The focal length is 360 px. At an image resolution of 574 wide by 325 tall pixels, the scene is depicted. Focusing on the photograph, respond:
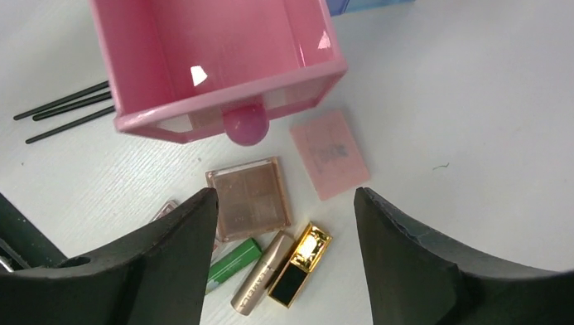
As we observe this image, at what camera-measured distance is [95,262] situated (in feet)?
0.24

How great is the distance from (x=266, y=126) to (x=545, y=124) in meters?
0.34

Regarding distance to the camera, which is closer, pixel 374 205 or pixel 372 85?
pixel 374 205

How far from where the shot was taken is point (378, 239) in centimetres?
11.2

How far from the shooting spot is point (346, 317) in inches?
13.30

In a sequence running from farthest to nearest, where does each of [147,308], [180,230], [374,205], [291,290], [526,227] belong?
[526,227] > [291,290] > [374,205] > [180,230] > [147,308]

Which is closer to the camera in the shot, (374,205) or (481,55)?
(374,205)

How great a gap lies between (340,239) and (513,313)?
0.30m

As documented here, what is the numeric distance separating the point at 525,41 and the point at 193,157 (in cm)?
34.9

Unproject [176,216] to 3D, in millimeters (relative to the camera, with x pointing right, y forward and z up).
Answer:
(-33, 109, -16)

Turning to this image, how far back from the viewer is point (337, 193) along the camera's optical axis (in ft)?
1.11

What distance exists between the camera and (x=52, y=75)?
341 millimetres

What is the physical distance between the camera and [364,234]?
0.13m

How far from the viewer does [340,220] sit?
34.1 centimetres

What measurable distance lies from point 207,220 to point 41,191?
0.956ft

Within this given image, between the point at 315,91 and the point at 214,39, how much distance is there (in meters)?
0.07

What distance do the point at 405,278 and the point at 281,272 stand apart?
247 millimetres

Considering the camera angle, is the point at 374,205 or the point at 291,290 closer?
the point at 374,205

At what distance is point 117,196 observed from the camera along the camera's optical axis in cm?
33.8

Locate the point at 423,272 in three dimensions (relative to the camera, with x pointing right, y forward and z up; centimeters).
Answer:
(2.9, 7.5, -2.3)

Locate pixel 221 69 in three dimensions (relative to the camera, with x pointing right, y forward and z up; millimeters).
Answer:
(-33, 179, 47)

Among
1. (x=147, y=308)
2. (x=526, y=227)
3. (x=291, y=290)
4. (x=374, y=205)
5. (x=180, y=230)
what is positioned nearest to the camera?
(x=147, y=308)

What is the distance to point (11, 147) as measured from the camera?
13.29 inches
